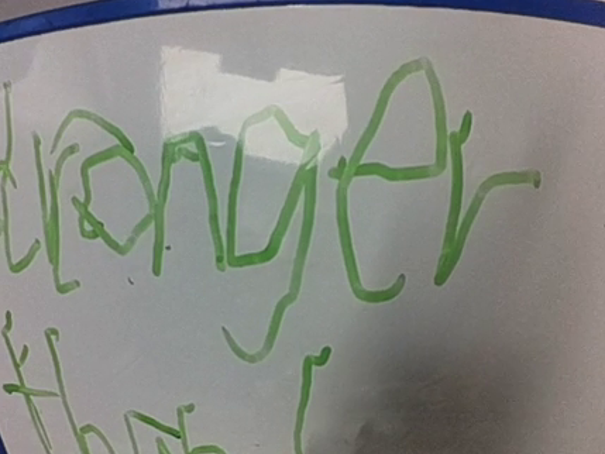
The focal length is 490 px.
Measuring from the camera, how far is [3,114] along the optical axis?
113 mm

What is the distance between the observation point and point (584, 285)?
99 millimetres

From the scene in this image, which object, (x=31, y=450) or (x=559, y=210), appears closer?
(x=559, y=210)

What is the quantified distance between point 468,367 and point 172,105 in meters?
0.093

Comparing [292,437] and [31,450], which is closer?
[292,437]

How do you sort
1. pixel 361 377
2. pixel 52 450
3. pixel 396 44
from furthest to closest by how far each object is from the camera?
pixel 52 450 > pixel 361 377 > pixel 396 44

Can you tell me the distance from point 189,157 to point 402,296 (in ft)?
0.189

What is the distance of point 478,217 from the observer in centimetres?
10.0

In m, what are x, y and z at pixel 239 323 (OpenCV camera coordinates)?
(-0.016, 0.024, 0.116)

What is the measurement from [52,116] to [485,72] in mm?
103

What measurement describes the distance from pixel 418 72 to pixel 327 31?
20mm

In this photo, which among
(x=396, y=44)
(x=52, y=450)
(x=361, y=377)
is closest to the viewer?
(x=396, y=44)

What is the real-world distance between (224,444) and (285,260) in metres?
0.060

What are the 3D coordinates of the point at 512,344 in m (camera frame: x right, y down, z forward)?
(0.050, 0.028, 0.106)

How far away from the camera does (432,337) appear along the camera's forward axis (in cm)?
10.9

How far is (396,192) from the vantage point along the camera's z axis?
10.2cm

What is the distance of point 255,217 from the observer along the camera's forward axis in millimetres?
109

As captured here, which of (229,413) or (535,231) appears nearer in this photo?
(535,231)

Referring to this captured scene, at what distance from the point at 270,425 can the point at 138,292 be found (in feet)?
0.163

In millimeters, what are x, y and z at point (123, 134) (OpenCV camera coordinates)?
(-42, -22, 109)

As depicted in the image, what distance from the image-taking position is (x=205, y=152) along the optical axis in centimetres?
10.7

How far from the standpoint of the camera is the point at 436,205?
101mm

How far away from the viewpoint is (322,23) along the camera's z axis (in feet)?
0.312
